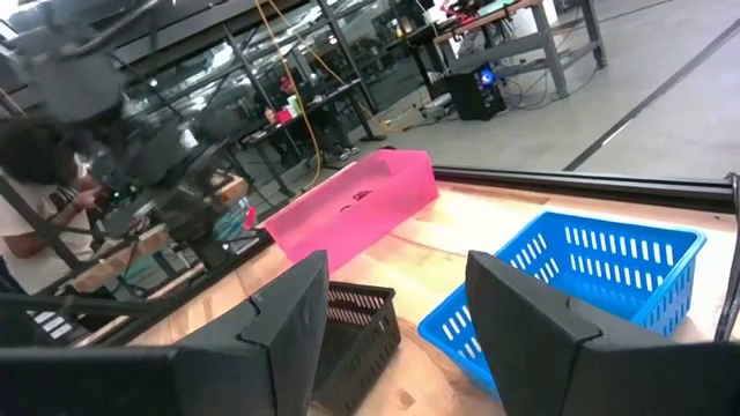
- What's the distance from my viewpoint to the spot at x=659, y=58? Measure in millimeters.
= 2814
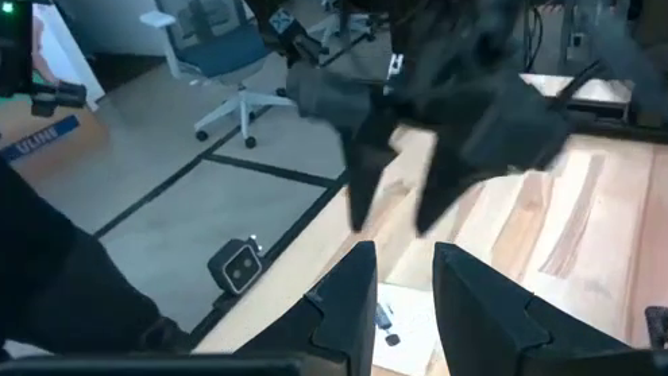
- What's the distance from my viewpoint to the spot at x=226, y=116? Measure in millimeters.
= 3078
